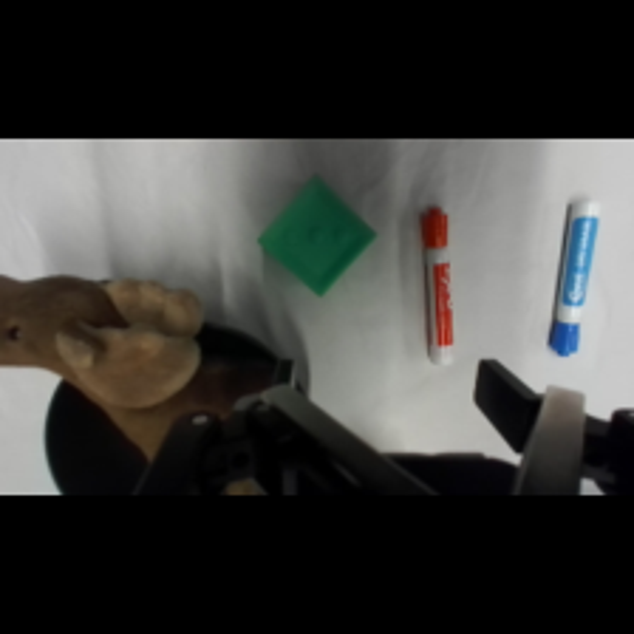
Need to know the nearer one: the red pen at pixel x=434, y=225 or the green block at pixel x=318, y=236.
the green block
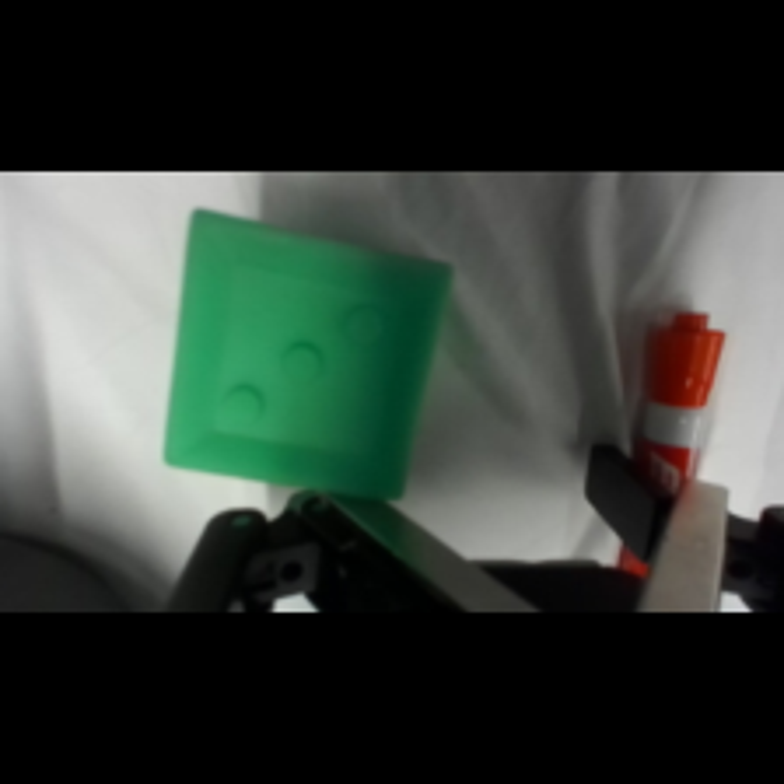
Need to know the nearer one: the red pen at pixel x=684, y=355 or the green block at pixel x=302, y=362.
the green block
